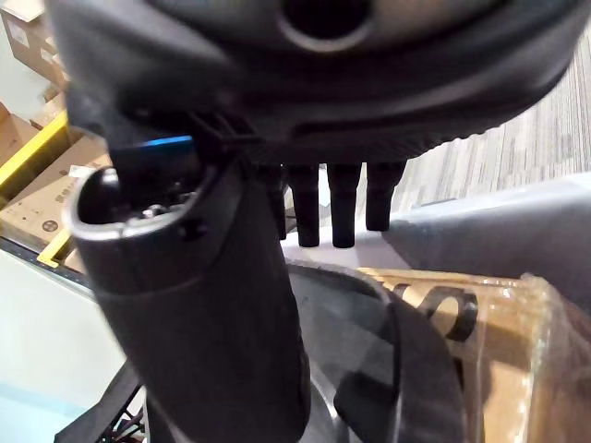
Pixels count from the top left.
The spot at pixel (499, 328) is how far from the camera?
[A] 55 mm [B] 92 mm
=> [B]
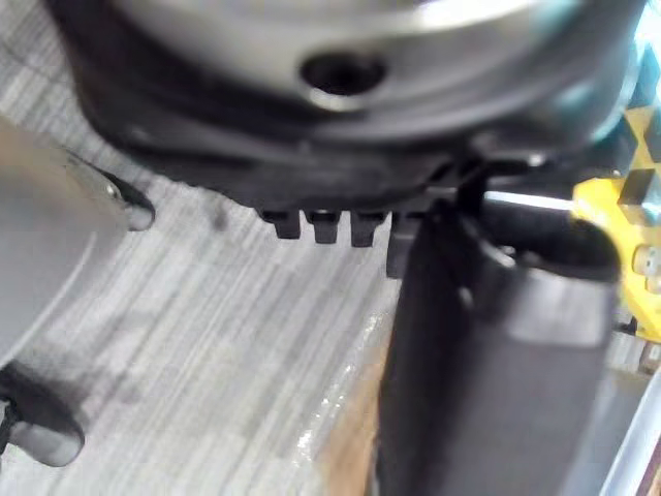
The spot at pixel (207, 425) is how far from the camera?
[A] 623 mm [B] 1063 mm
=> [A]
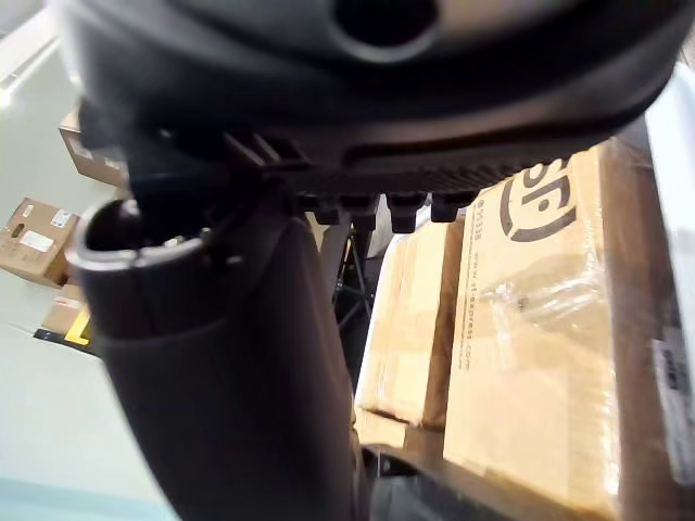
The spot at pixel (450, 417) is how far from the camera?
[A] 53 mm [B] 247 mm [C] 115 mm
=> [B]
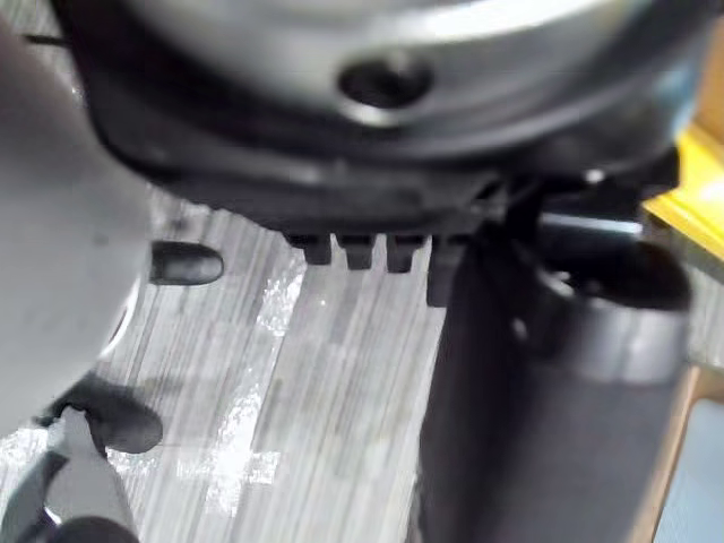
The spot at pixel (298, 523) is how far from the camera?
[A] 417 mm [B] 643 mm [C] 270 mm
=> [B]
